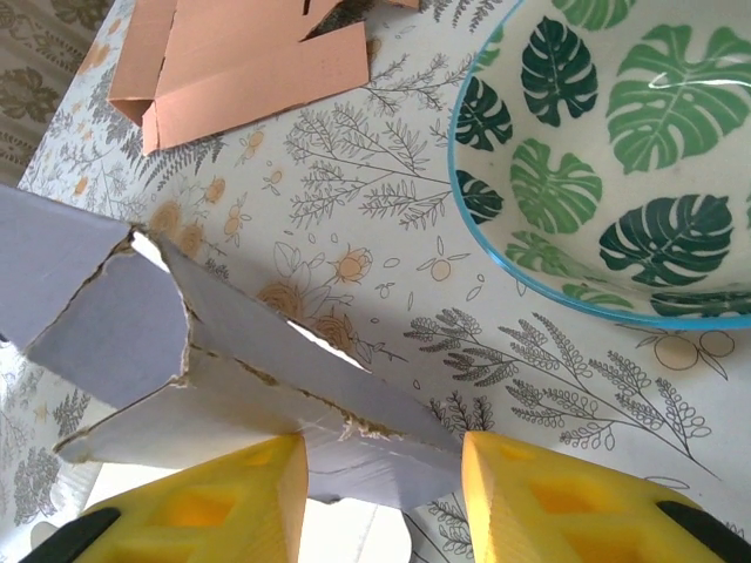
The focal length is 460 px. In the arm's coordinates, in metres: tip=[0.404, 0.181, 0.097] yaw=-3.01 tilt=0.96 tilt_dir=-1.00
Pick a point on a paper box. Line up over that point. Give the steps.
Paper box: pixel (209, 374)
Going straight down, the gripper lands at: (508, 461)
Gap right in the image ≈ -0.007 m
Gap up in the image ≈ 0.011 m
Image right, in the arm's axes = (cos(yaw), sin(yaw)) = (cos(-3.01), sin(-3.01)) = (-0.991, -0.131)
Image up, in the arm's axes = (-sin(yaw), cos(yaw)) = (0.131, -0.991)
Move = gap right × image right + gap up × image up = -0.007 × (-0.991, -0.131) + 0.011 × (0.131, -0.991) = (0.008, -0.010) m
Target = tip + move = (0.404, 0.181) + (0.008, -0.010) = (0.412, 0.171) m
Length of the move = √(0.008² + (-0.010)²) = 0.013 m
Lined up before moving (within 0.02 m)? 0.013 < 0.02, so yes
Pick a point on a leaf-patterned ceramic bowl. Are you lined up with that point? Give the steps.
Leaf-patterned ceramic bowl: pixel (601, 149)
Going straight down, the gripper lands at: (508, 461)
Gap right in the image ≈ 0.051 m
Gap up in the image ≈ 0.102 m
Image right, in the arm's axes = (cos(yaw), sin(yaw)) = (cos(-3.01), sin(-3.01)) = (-0.991, -0.131)
Image up, in the arm's axes = (-sin(yaw), cos(yaw)) = (0.131, -0.991)
Move = gap right × image right + gap up × image up = 0.051 × (-0.991, -0.131) + 0.102 × (0.131, -0.991) = (-0.037, -0.108) m
Target = tip + move = (0.404, 0.181) + (-0.037, -0.108) = (0.367, 0.073) m
Length of the move = √((-0.037)² + (-0.108)²) = 0.114 m
Lined up (within 0.02 m)? 0.114 ≥ 0.02, so no
